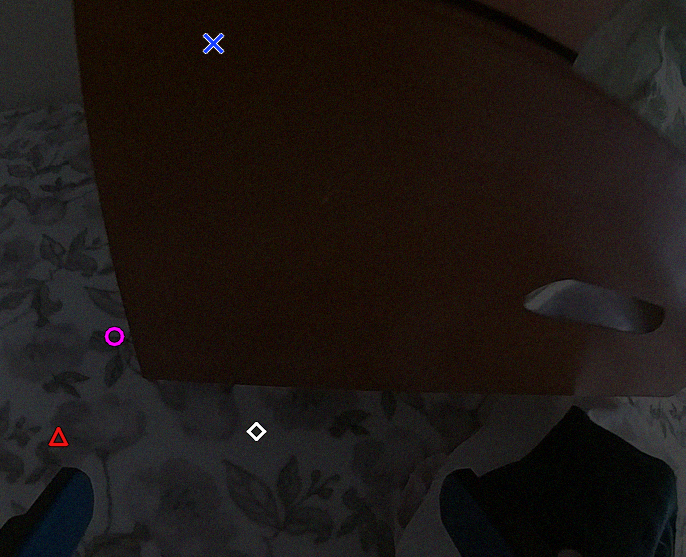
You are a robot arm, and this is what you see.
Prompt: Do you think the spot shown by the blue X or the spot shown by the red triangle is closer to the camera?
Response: spot shown by the blue X

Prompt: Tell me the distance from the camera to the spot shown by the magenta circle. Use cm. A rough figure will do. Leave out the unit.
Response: 28

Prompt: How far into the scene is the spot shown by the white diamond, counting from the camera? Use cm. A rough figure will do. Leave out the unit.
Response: 27

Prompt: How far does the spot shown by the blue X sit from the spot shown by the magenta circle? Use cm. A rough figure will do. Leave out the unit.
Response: 28

